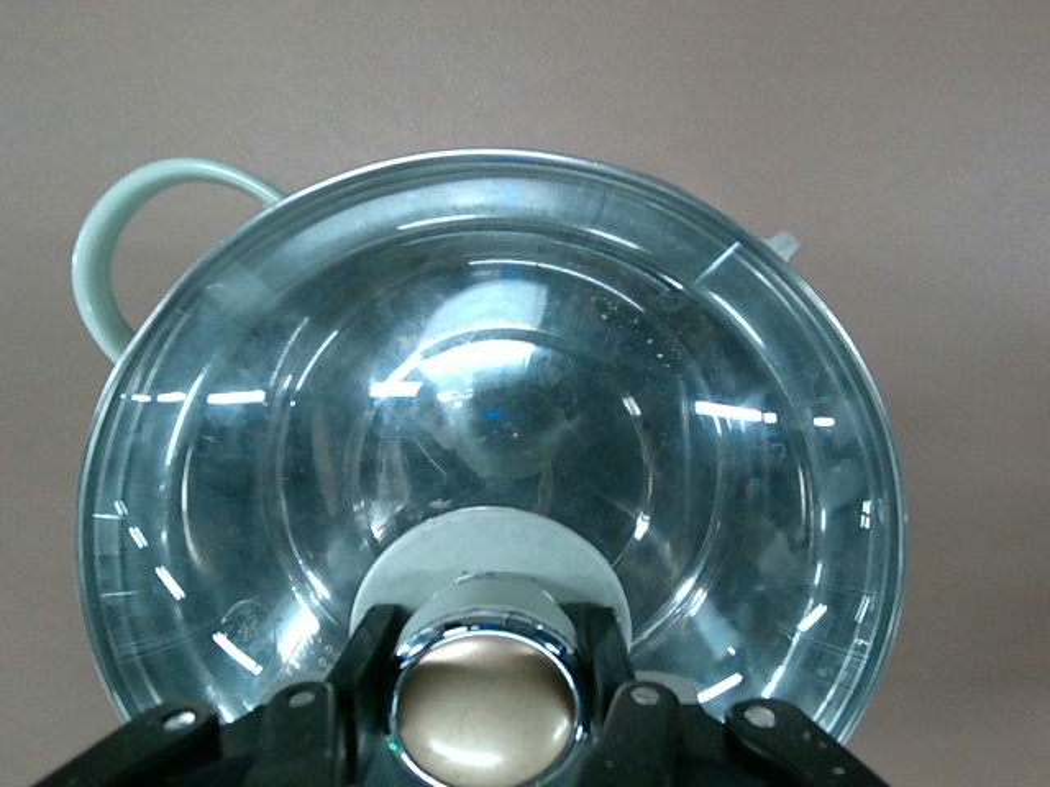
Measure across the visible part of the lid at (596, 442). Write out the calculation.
True span ≈ 22.7 cm
Opposite edges: (94, 427), (893, 451)
Span in pixels = √((893 - 94)² + (451 - 427)²) = 799 px
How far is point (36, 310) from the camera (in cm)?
30.0
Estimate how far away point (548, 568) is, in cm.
15.3
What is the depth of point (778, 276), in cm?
17.7
